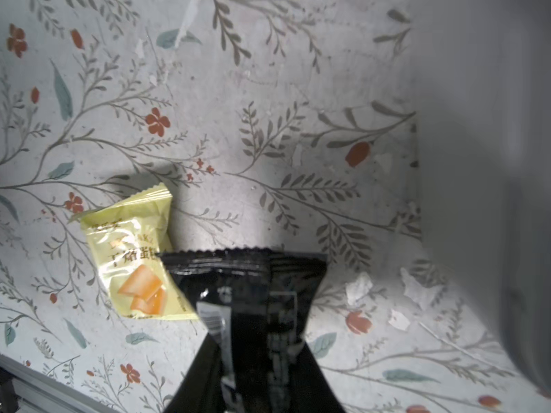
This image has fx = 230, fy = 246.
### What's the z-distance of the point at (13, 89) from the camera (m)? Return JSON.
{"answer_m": 0.134}

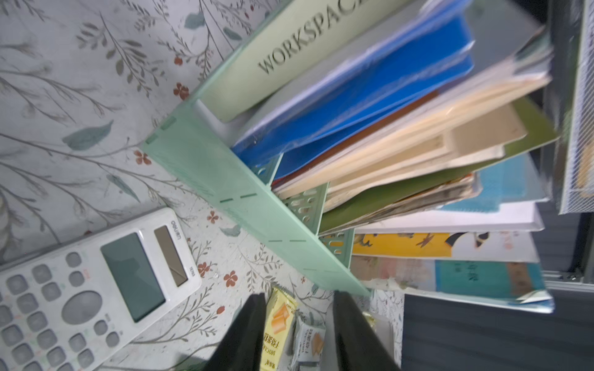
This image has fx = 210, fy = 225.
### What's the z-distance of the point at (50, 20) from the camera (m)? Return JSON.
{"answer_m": 0.152}

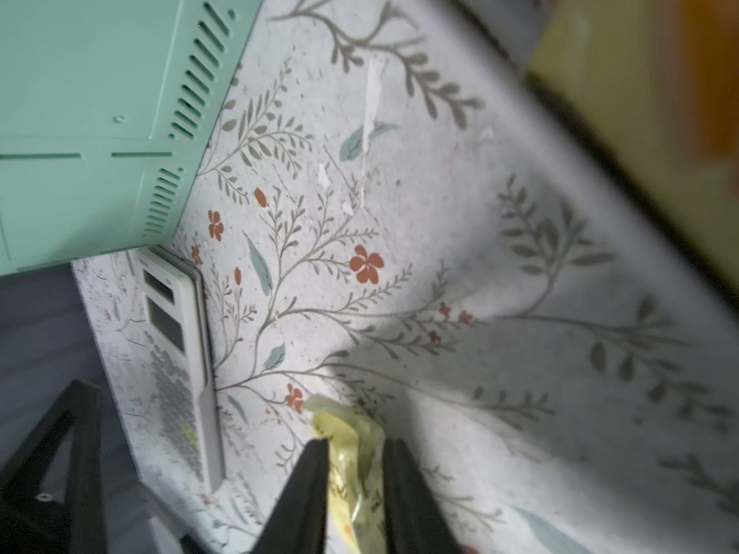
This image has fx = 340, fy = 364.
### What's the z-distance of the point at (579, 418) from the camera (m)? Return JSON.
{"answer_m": 0.083}

